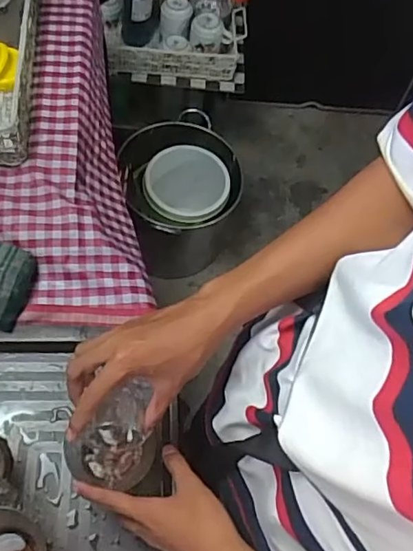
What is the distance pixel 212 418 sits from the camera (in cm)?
54.8

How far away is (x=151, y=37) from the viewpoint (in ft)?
4.539

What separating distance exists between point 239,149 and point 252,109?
0.654 ft

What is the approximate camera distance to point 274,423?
44.1 centimetres

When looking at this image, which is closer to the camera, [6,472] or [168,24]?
[6,472]

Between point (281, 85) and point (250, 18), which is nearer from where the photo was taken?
point (250, 18)

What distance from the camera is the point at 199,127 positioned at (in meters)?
1.459

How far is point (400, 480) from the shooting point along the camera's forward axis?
28.0 cm

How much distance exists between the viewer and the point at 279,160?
182.1 cm

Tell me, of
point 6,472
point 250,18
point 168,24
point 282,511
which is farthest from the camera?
point 250,18

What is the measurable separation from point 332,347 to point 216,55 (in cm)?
116.5

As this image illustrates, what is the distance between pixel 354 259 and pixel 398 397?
16.7 centimetres

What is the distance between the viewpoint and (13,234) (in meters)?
0.738

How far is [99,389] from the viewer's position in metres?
0.466

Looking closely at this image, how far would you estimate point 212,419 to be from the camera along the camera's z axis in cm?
54.5

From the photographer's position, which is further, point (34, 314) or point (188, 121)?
point (188, 121)

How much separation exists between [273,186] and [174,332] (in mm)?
1386

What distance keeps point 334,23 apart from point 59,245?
1346 mm

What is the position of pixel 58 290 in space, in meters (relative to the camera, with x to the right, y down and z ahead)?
(-0.204, 0.020, 0.743)

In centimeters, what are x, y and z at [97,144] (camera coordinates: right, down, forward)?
(-18.1, -21.7, 88.4)

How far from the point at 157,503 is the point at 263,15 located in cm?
149.9

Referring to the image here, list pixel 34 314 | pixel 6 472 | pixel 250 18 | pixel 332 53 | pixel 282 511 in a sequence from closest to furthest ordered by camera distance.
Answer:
pixel 282 511, pixel 6 472, pixel 34 314, pixel 250 18, pixel 332 53

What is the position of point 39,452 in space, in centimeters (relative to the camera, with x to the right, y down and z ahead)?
(-20.0, 21.1, 66.0)
